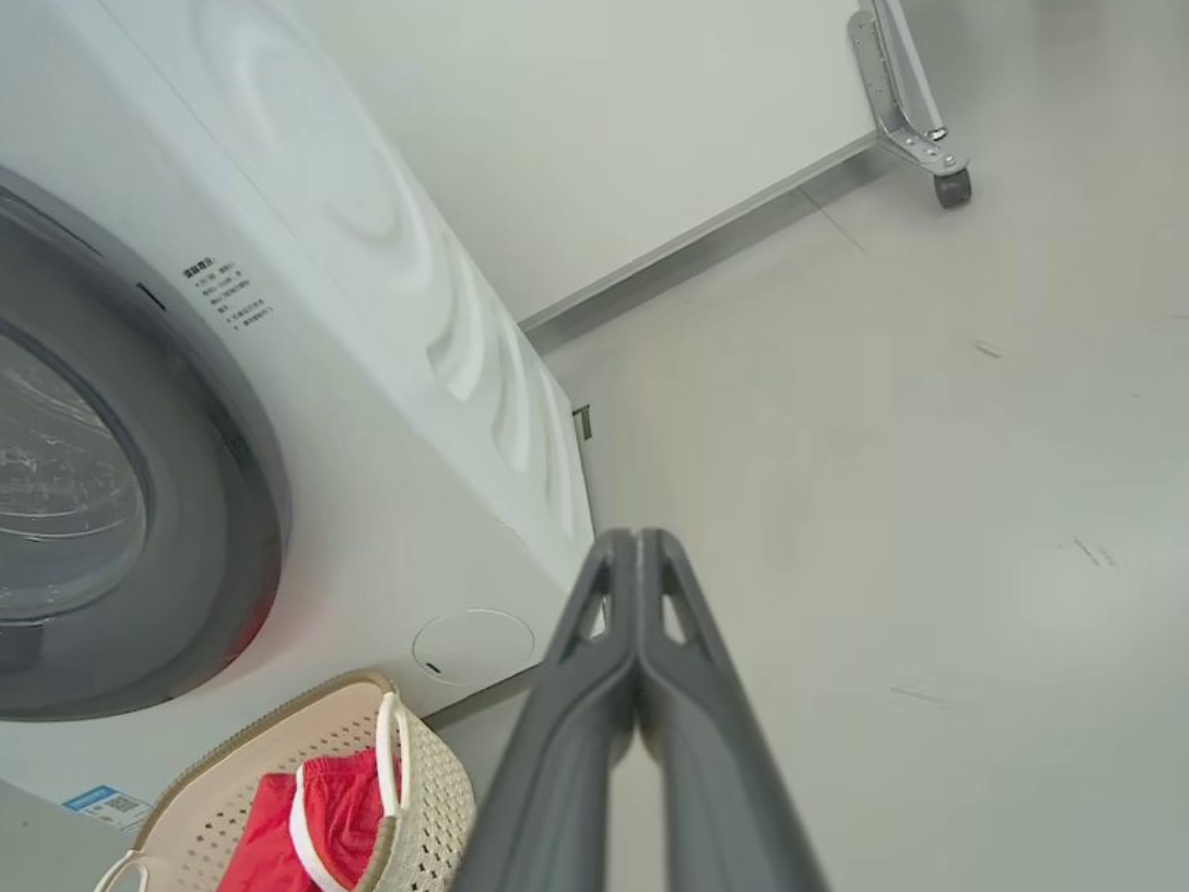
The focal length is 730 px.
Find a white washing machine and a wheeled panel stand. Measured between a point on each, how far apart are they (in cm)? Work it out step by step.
White washing machine: at (56, 462), depth ≈ 50.2 cm
Wheeled panel stand: at (879, 25), depth ≈ 85.8 cm
Offset across the image ≈ 91.5 cm
Depth offset = 85.8 - 50.2 = 35.6 cm
Straight-line distance = √(offset across the image² + depth offset²) = √(91.5² + 35.6²) = 98.2 cm
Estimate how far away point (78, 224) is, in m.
0.37
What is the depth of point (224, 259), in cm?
40.4
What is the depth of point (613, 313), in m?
1.16
